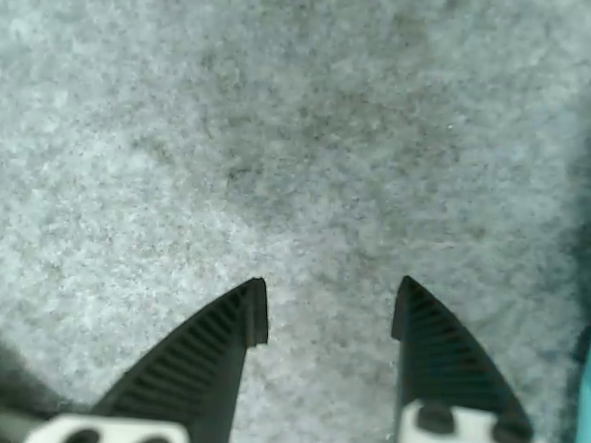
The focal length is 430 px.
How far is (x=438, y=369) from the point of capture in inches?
3.60

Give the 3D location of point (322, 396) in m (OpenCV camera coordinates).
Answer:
(0.011, 0.073, 0.183)

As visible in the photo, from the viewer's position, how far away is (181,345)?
9.8 cm

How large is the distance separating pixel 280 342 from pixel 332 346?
2.1cm

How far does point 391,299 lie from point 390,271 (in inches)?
0.49

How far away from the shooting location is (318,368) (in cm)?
17.7

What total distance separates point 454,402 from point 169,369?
0.187ft

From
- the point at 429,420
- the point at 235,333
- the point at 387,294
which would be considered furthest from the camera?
the point at 387,294

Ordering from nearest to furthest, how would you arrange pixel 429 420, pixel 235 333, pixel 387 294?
pixel 429 420
pixel 235 333
pixel 387 294

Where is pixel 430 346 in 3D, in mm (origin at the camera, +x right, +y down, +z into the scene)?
(30, 28, 99)

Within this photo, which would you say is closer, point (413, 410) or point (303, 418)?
point (413, 410)

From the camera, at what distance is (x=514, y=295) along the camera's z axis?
167 millimetres

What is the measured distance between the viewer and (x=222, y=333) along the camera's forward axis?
104mm

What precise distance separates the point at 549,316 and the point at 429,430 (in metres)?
0.123

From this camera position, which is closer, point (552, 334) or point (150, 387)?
point (150, 387)

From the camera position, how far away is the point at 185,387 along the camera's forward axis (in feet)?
0.287

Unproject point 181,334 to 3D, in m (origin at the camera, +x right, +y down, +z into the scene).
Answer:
(-0.027, 0.027, 0.102)

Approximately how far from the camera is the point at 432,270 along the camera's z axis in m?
0.161

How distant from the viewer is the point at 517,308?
169 mm

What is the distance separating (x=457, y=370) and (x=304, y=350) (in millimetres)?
90

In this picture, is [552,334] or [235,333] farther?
[552,334]

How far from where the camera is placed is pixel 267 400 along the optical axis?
18.2 centimetres

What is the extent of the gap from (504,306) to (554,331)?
2.6 cm
